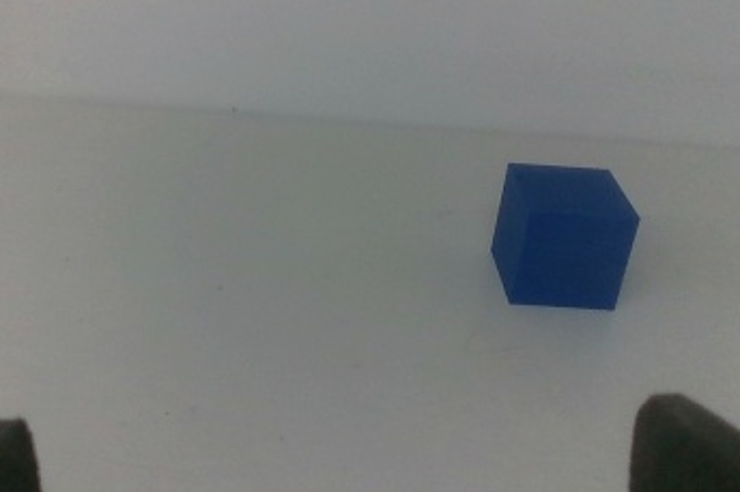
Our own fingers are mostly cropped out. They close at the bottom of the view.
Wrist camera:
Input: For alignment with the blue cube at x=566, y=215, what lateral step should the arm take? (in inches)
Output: right by 4.4
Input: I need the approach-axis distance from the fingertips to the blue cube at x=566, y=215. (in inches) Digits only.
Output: 12.1
